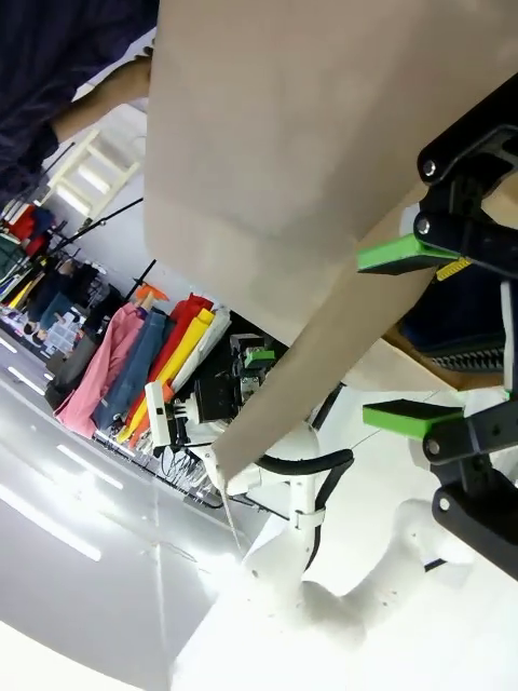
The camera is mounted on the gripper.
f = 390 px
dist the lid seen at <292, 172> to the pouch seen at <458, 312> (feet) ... 0.7
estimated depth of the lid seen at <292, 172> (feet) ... 1.2
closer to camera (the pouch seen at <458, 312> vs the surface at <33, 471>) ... pouch seen at <458, 312>
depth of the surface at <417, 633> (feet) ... 5.1
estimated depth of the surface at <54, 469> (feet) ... 12.9
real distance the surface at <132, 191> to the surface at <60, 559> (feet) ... 9.2
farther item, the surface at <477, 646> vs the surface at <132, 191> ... surface at <132, 191>
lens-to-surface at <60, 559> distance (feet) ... 7.6
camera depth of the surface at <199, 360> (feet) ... 5.8
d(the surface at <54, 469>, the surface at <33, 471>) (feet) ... 1.5
